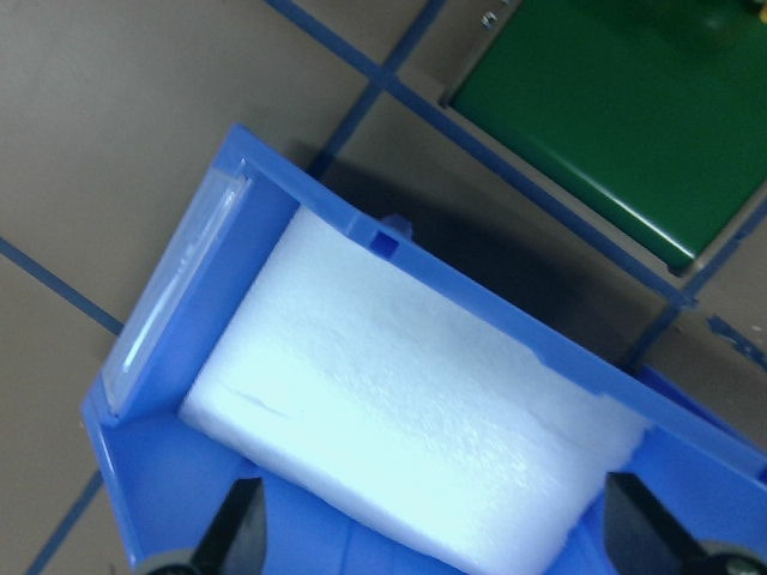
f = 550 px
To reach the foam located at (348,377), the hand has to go left.
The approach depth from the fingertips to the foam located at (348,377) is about 0.186 meters.
